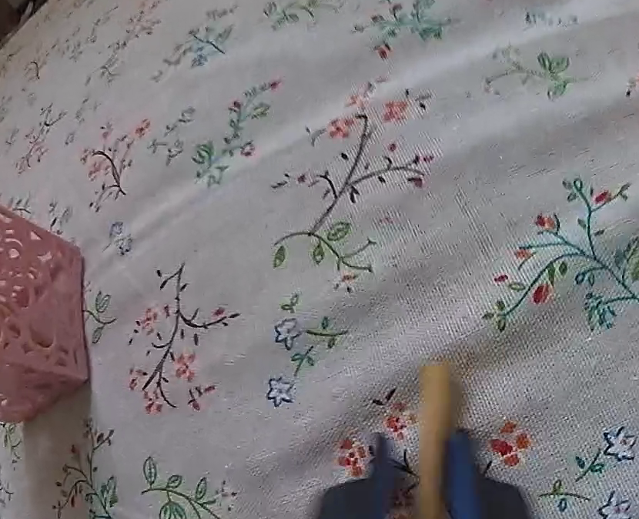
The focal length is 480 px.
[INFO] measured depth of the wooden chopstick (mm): 106
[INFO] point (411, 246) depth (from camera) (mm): 138
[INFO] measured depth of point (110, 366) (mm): 175
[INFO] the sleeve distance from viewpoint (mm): no sleeve visible
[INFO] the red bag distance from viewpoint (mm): not in this picture
